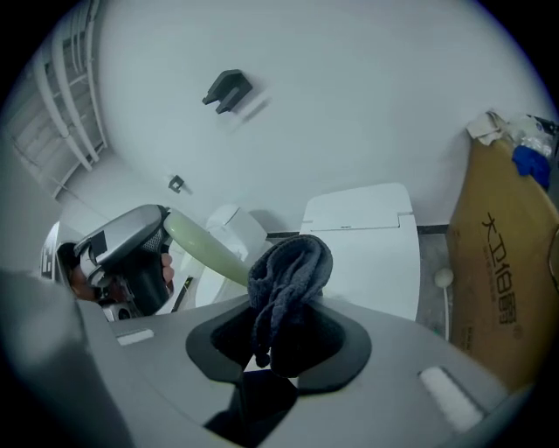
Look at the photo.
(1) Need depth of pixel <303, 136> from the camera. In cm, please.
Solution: around 48.4 centimeters
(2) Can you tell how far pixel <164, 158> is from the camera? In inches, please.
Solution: around 36.0 inches
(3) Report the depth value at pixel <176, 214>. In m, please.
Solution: around 0.110 meters
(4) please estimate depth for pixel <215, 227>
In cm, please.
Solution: around 89.3 centimeters
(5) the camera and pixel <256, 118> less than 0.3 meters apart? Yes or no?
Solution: no
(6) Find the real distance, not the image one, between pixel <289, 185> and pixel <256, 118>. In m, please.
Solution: around 0.391 meters
